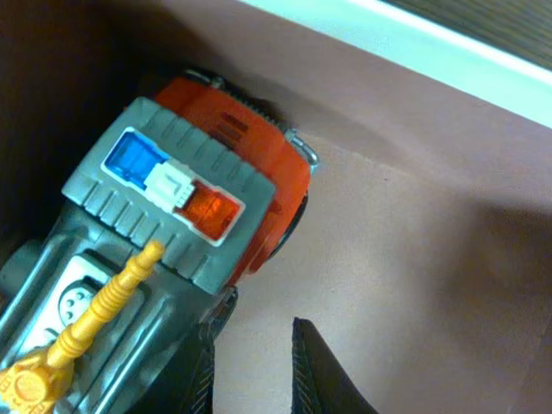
Q1. In this picture, how far from the camera is the spot at <546, 117>?
A1. Approx. 3.0 in.

Q2. Estimate the distance from the camera to the spot at <420, 201>.
A2. Approx. 6.2 in.

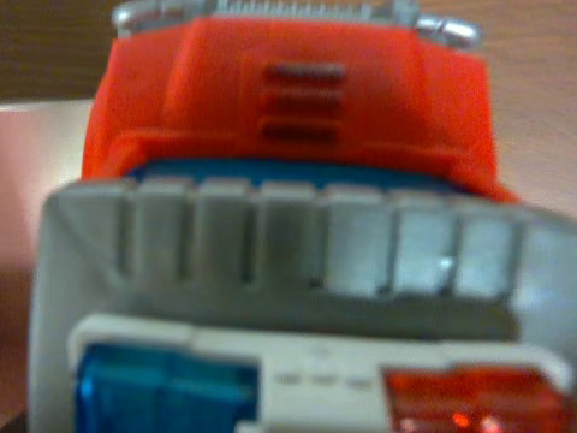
Q3. In this picture, how far from the camera is the spot at <72, 154>?
A3. Approx. 9.8 in.

Q4. Estimate the distance from the camera to the spot at <260, 140>.
A4. Approx. 2.6 in.

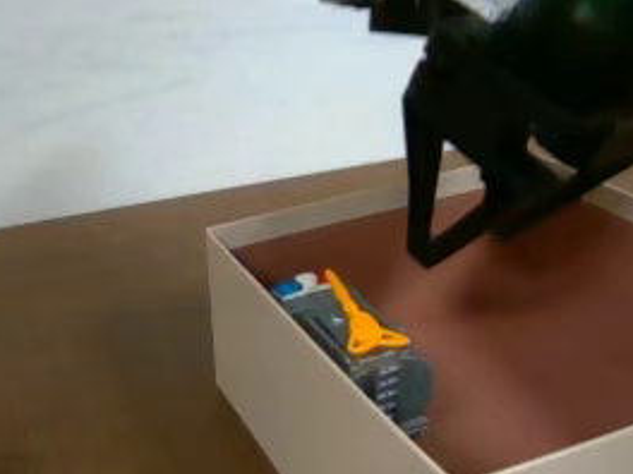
Q5. In this picture, how far from the camera is the spot at <272, 238>?
A5. Approx. 15.7 in.

Q6. Estimate the distance from the camera to the spot at <329, 271>.
A6. Approx. 14.5 in.

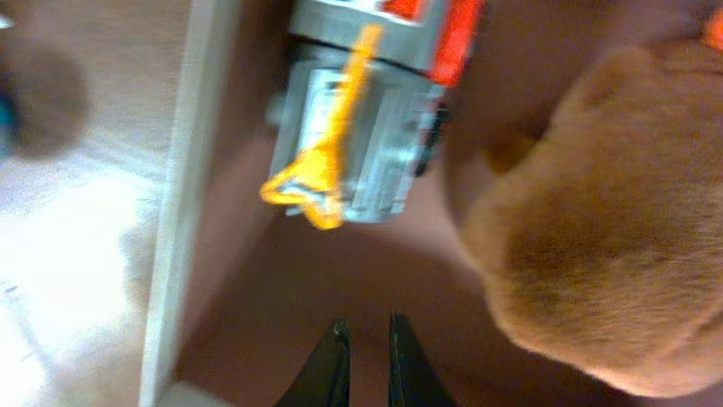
Q7. In this picture, how far from the camera is the spot at <676, 384>?
A7. Approx. 4.6 in.

Q8. Estimate the distance from the camera to the spot at <298, 258>.
A8. Approx. 8.0 in.

